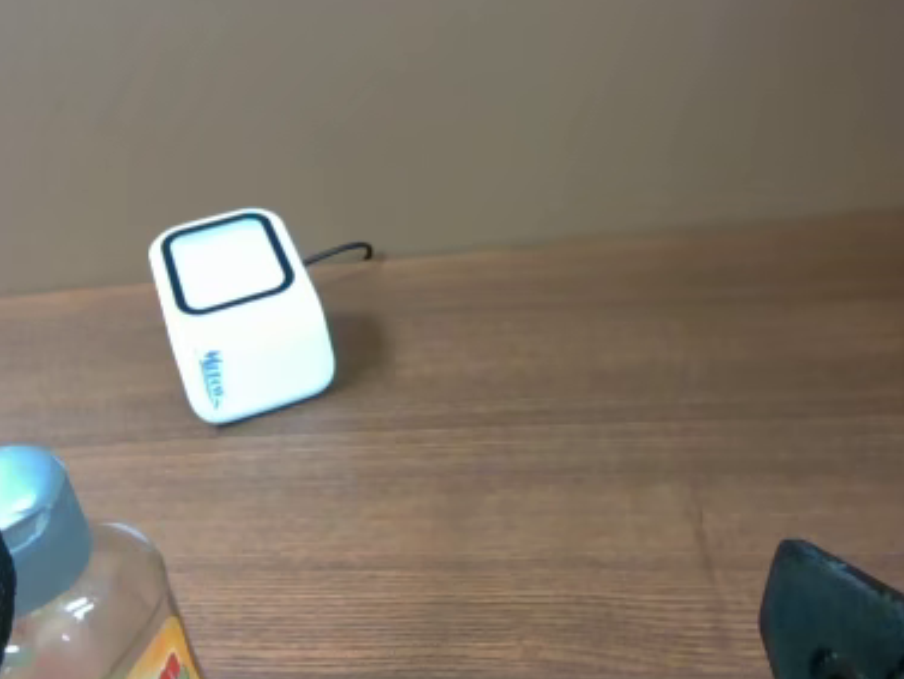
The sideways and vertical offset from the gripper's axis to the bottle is 0.063 m to the left and 0.074 m down.
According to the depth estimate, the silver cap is 0.160 m from the camera.
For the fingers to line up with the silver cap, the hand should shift 0.080 m to the left.
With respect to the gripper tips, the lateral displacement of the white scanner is 0.086 m to the left.
